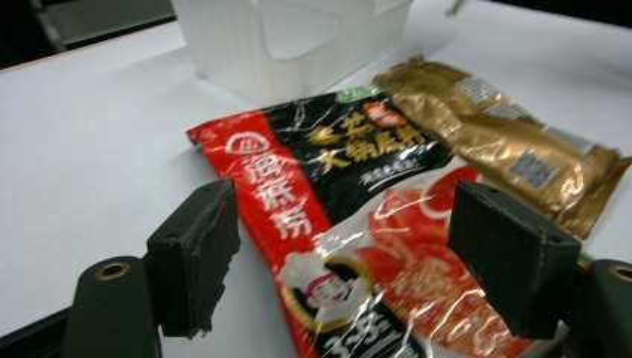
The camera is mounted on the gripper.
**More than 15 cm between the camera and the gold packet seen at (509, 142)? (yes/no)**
yes

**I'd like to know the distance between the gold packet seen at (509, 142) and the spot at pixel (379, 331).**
about 16.6 cm

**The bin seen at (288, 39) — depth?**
about 32.8 cm

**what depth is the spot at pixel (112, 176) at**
about 21.8 cm

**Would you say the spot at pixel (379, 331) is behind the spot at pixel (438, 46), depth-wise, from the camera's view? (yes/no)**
no

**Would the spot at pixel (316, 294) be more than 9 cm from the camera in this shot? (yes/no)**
yes

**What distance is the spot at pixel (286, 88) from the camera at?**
about 25.8 cm

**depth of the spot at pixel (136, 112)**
about 27.1 cm

